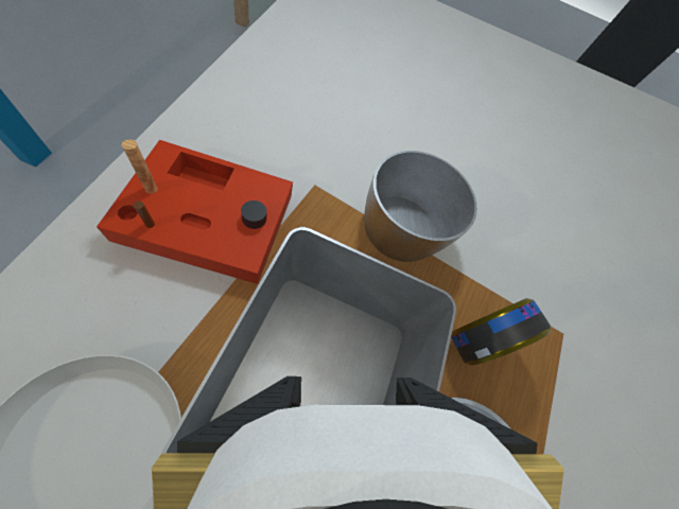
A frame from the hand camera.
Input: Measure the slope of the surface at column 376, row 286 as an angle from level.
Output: 90 deg.
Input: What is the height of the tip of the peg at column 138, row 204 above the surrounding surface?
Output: 3.1 cm.
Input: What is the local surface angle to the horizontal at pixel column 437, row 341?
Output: 90 deg.
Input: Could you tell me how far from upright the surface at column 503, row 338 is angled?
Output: 52 deg.
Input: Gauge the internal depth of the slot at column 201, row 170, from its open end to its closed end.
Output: 2.3 cm.
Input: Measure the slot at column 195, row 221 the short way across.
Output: 1.3 cm.
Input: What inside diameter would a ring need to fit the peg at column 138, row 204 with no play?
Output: 0.8 cm.
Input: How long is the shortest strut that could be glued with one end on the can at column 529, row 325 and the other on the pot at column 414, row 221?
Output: 7.7 cm.
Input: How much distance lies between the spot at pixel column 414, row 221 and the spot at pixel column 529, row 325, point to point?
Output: 17.9 cm.
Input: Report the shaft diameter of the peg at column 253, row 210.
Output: 2.5 cm.
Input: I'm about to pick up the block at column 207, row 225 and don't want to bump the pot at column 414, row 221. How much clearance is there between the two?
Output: 8.4 cm.
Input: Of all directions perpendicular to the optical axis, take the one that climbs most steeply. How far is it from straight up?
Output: 61 deg.
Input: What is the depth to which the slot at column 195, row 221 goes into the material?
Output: 0.7 cm.
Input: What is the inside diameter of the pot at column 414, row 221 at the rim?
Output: 11.0 cm.
